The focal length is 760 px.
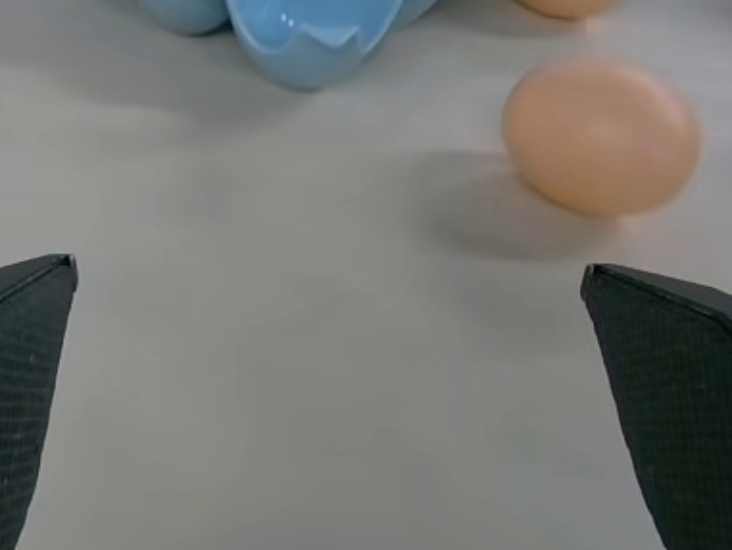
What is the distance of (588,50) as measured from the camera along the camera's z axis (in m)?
0.283

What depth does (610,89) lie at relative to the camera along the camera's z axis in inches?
7.52

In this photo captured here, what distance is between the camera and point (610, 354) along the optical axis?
10.2 centimetres

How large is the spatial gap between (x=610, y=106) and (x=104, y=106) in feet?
0.452

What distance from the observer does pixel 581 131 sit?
0.191 metres

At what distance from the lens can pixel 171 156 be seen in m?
0.201

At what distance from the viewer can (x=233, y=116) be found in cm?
21.9

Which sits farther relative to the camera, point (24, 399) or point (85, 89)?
point (85, 89)

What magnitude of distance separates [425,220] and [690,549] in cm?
12.4

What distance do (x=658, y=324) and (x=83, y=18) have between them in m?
0.222

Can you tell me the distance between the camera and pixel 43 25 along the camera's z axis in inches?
9.42

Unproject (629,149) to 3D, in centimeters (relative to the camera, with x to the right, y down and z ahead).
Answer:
(6.3, -3.1, 18.9)

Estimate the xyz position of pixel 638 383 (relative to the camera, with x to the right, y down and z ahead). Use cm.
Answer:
(3.2, 1.3, 9.4)

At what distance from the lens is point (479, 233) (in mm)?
198

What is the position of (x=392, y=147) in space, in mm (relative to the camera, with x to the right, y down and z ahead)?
(7, -37, 220)

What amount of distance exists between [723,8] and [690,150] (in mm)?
173

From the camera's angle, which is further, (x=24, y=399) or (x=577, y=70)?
(x=577, y=70)

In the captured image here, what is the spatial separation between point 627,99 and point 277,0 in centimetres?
10.7

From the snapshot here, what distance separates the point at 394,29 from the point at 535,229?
4.28 inches

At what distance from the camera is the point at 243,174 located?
201 millimetres
